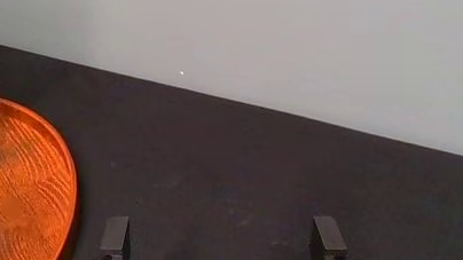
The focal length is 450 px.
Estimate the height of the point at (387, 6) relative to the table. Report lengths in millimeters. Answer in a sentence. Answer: It's 111 mm up.
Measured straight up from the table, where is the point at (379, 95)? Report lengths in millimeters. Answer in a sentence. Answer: Its height is 33 mm.
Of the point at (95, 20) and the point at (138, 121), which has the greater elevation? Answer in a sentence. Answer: It's the point at (95, 20).
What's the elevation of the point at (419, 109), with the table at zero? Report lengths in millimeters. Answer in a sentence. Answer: It's 27 mm up.
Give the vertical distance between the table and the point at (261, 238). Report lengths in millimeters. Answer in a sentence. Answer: Its height is 0 mm.
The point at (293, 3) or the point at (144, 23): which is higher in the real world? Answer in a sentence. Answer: The point at (293, 3) is higher.
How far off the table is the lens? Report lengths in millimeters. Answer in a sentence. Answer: It's 225 mm up.
